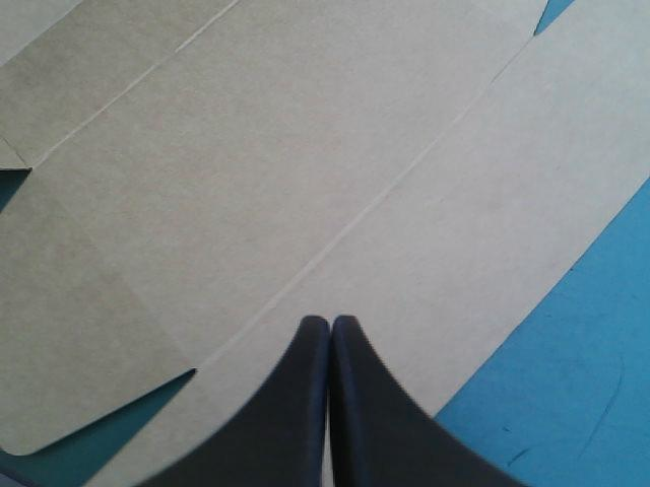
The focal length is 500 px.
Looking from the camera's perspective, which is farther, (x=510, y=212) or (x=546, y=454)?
(x=510, y=212)

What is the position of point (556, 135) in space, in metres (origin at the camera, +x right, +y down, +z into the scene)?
(0.132, -0.048, 0.288)

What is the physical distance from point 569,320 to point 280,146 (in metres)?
0.18

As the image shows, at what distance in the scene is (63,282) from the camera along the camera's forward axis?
11.39 inches

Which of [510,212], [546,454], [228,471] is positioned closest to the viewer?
[228,471]

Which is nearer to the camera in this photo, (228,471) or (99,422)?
(228,471)

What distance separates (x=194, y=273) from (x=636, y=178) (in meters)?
0.25

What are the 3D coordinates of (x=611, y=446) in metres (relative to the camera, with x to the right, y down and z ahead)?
(0.130, 0.103, 0.228)

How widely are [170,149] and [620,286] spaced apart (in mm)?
263

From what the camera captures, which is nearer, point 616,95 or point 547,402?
point 547,402

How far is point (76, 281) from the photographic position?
0.947ft

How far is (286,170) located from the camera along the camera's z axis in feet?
0.98

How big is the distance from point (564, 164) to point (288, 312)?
6.79 inches

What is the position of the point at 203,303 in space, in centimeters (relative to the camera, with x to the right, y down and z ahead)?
(-6.6, 4.6, 27.5)

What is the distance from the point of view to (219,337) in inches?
10.51

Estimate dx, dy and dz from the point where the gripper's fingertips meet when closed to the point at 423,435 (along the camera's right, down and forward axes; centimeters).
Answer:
(1.3, -0.1, -5.0)

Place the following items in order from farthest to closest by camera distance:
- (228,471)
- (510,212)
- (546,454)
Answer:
(510,212), (546,454), (228,471)

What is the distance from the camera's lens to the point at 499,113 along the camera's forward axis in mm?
297

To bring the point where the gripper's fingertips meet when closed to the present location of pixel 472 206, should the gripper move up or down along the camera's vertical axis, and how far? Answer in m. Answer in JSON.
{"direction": "up", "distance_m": 0.040}

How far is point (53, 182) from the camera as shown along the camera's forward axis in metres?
0.32

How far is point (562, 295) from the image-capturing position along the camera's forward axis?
0.838ft

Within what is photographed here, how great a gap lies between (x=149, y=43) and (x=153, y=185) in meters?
0.11

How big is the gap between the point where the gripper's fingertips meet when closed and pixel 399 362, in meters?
0.14

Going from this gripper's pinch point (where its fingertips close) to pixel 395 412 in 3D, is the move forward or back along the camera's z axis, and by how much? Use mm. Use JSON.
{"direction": "back", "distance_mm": 44}

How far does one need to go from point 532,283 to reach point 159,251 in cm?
20.4

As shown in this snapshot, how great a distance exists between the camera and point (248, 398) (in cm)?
25.4

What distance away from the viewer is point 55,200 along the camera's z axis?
0.31 metres
